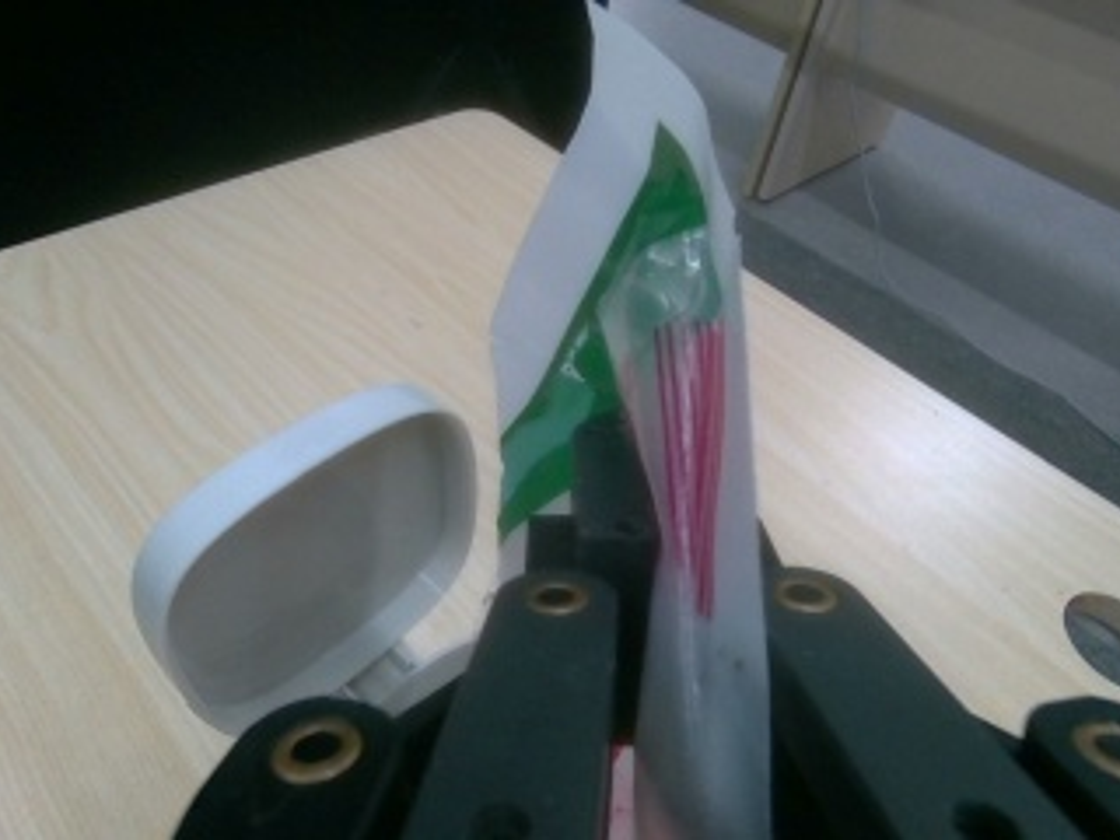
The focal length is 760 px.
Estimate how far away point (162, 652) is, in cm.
13.0
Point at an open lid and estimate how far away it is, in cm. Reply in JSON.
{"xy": [302, 561], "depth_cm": 15.5}
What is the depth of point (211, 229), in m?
0.460
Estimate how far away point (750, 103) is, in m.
2.057
